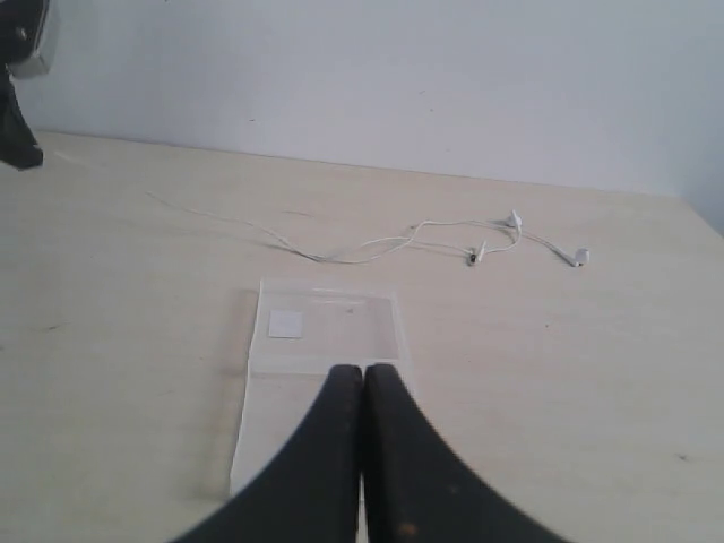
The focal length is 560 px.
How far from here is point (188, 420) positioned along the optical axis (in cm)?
34.6

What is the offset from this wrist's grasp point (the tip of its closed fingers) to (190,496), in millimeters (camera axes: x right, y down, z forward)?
(-94, 99, 185)

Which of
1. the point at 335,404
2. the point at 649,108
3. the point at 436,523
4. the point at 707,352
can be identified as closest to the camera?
the point at 436,523

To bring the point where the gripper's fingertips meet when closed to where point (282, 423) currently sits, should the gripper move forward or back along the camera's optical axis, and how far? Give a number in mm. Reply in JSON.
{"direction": "forward", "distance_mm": 231}

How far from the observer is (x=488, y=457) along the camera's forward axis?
0.349 metres

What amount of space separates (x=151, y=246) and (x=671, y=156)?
0.616 meters

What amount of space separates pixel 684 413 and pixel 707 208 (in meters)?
0.450

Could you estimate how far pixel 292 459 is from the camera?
0.079 m

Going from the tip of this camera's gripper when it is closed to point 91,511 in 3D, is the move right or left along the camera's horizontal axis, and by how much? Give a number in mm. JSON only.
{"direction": "left", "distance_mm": 141}

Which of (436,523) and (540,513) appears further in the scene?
(540,513)

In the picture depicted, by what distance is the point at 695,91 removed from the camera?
25.43 inches

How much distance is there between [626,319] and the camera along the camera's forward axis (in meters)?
0.490

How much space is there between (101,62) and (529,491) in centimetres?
59.8

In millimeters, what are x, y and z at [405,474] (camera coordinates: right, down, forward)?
(6, 30, 76)

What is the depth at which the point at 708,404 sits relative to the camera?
0.411 meters

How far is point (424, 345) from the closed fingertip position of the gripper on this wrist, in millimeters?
315

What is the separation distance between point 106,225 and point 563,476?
430mm

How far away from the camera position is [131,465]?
0.316m

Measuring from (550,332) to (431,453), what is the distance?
409 mm

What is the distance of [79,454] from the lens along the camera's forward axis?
31.9 centimetres

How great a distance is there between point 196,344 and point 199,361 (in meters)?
0.017

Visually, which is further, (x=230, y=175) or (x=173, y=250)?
(x=230, y=175)

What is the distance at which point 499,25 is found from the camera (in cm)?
59.8

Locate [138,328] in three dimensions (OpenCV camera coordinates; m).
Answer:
(-0.162, 0.056, 0.409)

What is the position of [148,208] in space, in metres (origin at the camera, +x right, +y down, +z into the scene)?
(-0.209, -0.042, 0.552)

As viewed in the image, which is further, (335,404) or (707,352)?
(707,352)

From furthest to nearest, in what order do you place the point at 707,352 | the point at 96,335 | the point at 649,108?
1. the point at 649,108
2. the point at 707,352
3. the point at 96,335
